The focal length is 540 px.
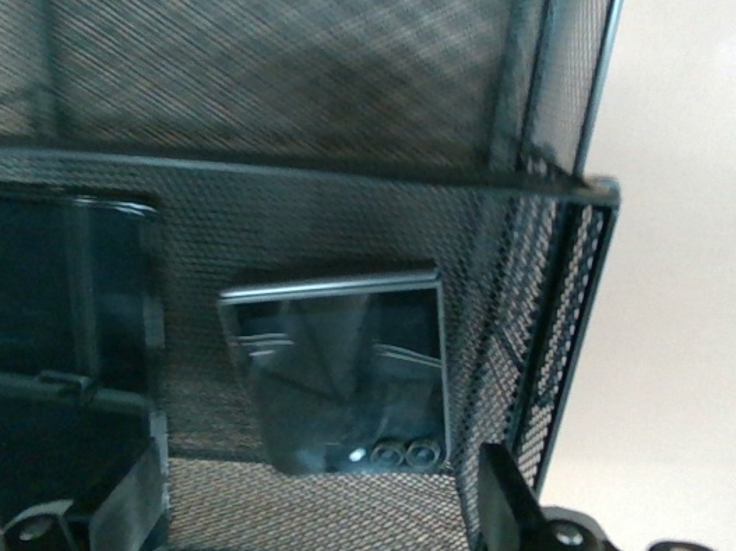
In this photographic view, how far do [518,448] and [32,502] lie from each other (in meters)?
0.226

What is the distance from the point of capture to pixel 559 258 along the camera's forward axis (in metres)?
0.192

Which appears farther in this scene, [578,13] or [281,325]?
[281,325]

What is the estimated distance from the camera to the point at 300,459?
0.262m

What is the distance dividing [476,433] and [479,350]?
0.045m

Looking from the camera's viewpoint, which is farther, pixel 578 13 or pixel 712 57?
pixel 712 57

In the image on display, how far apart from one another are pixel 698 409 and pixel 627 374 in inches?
2.55

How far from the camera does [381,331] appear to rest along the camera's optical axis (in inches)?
8.93

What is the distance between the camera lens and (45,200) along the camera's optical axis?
0.651 ft

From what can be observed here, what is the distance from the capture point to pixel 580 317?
188mm

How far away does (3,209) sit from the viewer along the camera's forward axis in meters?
0.193

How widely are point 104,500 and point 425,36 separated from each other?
0.253 metres

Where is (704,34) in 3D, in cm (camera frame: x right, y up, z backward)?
(18.0, 12.9, -28.5)

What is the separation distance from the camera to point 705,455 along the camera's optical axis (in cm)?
40.4

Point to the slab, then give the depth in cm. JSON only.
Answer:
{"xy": [42, 339], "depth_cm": 22.5}

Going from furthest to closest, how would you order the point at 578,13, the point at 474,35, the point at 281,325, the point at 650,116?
1. the point at 650,116
2. the point at 474,35
3. the point at 281,325
4. the point at 578,13

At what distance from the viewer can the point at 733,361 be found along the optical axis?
37.2 cm

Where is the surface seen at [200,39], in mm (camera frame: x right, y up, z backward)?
(-88, 124, -276)
